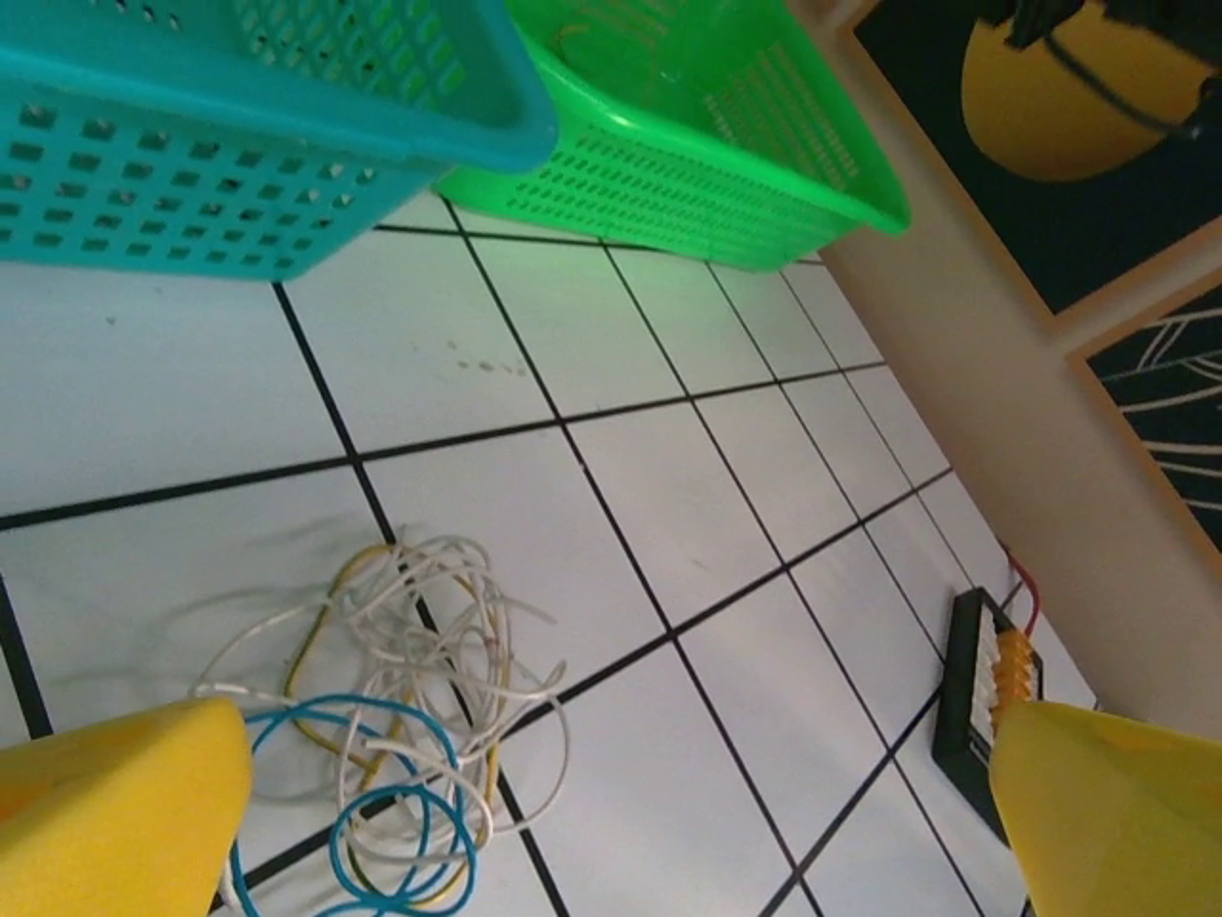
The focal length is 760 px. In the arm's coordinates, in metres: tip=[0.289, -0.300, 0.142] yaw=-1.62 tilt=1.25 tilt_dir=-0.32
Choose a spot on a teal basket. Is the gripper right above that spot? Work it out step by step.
Teal basket: at (264, 167)
Where the gripper would land: (252, 894)
Error right in the image ≈ -0.067 m
Error up in the image ≈ 0.143 m
Image right, in the arm's axes = (cos(yaw), sin(yaw)) = (cos(-1.62), sin(-1.62)) = (-0.049, -0.999)
Image up, in the arm's axes = (-sin(yaw), cos(yaw)) = (0.999, -0.049)
Move = error right · image right + error up · image up = -0.067 · (-0.049, -0.999) + 0.143 · (0.999, -0.049) = (0.146, 0.060) m
New position = tip + move = (0.289, -0.300) + (0.146, 0.060) = (0.435, -0.240) m
Length of the move = √(0.146² + 0.060²) = 0.158 m
Lined up (within 0.02 m)? 0.158 ≥ 0.02, so no
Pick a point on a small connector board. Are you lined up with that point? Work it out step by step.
Small connector board: at (995, 669)
Where the gripper would land: (252, 894)
Error right in the image ≈ 0.370 m
Error up in the image ≈ 0.154 m
Image right, in the arm's axes = (cos(yaw), sin(yaw)) = (cos(-1.62), sin(-1.62)) = (-0.049, -0.999)
Image up, in the arm's axes = (-sin(yaw), cos(yaw)) = (0.999, -0.049)
Move = error right · image right + error up · image up = 0.370 · (-0.049, -0.999) + 0.154 · (0.999, -0.049) = (0.136, -0.377) m
New position = tip + move = (0.289, -0.300) + (0.136, -0.377) = (0.425, -0.677) m
Length of the move = √(0.136² + (-0.377)²) = 0.401 m
Lined up (within 0.02 m)? 0.401 ≥ 0.02, so no
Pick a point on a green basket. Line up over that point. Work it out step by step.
Green basket: at (715, 144)
Where the gripper would land: (252, 894)
Error right in the image ≈ 0.073 m
Error up in the image ≈ 0.274 m
Image right, in the arm's axes = (cos(yaw), sin(yaw)) = (cos(-1.62), sin(-1.62)) = (-0.049, -0.999)
Image up, in the arm's axes = (-sin(yaw), cos(yaw)) = (0.999, -0.049)
Move = error right · image right + error up · image up = 0.073 · (-0.049, -0.999) + 0.274 · (0.999, -0.049) = (0.270, -0.086) m
New position = tip + move = (0.289, -0.300) + (0.270, -0.086) = (0.559, -0.386) m
Length of the move = √(0.270² + (-0.086)²) = 0.283 m
Lined up to begin with (within 0.02 m)? 0.283 ≥ 0.02, so no
